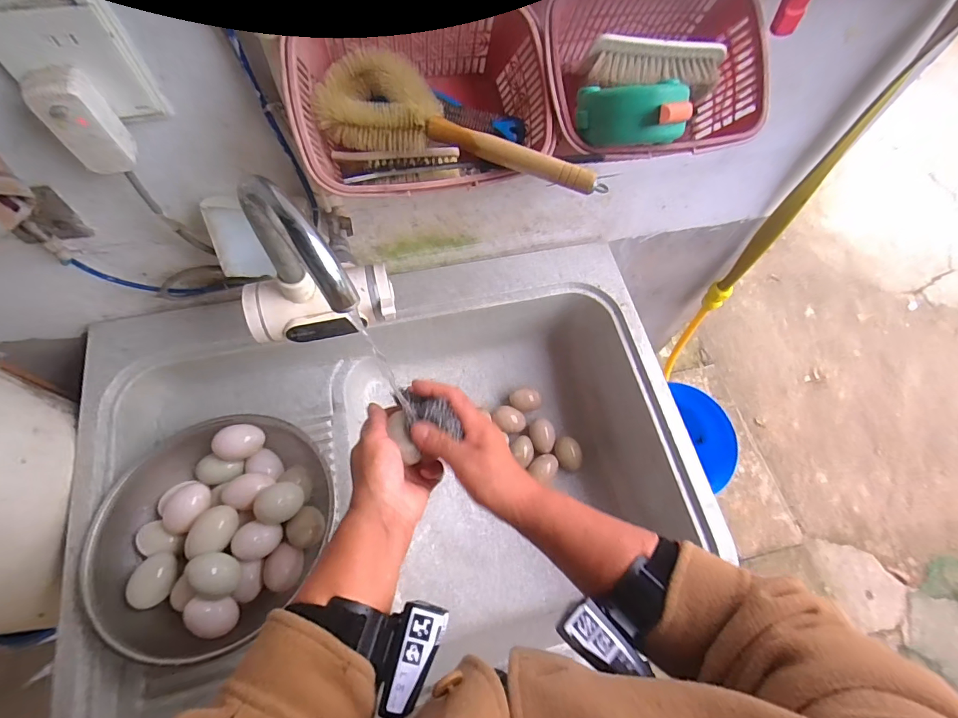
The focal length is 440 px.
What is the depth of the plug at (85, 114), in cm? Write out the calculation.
Opposite edges: (36, 69), (131, 170)
Physical span ≈ 11.8 cm
Span in pixels = √((131 − 36)² + (170 − 69)²) = 139 px
Distance = focal length × physical span ÷ span in pixels = 440 × 11.8 ÷ 139 = 37.4 cm
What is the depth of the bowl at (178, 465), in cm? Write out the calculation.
Opposite edges: (85, 537), (328, 537)
Physical span ≈ 30.3 cm
Span in pixels = 328 − 85 = 243 px
Distance = focal length × physical span ÷ span in pixels = 440 × 30.3 ÷ 243 = 54.9 cm
